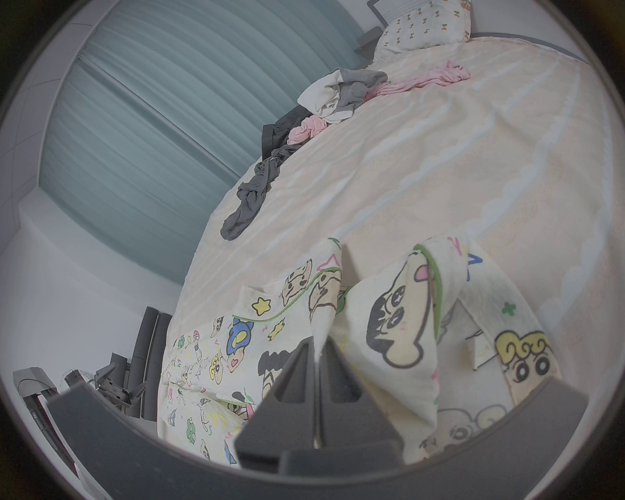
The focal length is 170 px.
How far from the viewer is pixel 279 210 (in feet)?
1.03

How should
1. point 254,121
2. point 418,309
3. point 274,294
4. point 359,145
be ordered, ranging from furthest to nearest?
point 254,121
point 359,145
point 274,294
point 418,309

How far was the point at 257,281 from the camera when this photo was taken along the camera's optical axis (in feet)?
0.78

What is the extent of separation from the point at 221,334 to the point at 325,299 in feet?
0.65

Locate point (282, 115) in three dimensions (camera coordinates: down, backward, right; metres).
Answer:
(-1.078, -1.110, -0.235)

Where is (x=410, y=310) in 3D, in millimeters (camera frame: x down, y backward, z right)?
(27, -68, 45)

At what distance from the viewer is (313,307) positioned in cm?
10.2

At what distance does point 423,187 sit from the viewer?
0.13m

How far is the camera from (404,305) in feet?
0.23

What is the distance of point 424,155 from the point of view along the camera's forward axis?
0.468ft

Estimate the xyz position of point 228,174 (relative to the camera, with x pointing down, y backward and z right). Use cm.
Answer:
(-66.5, -130.5, -72.6)

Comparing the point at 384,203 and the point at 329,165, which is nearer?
the point at 384,203

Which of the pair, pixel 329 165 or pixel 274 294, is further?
pixel 329 165

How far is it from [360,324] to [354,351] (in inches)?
0.57

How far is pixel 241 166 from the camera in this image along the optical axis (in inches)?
50.67

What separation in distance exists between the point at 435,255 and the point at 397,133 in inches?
8.07

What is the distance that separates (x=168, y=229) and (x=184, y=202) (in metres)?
0.39

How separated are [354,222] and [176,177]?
171.5cm

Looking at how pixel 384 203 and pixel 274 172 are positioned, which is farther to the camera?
pixel 274 172

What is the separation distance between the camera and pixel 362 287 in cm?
10.2

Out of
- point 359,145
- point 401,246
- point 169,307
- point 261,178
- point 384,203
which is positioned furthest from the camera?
point 169,307

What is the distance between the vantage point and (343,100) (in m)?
0.35

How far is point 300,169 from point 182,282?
2354 millimetres
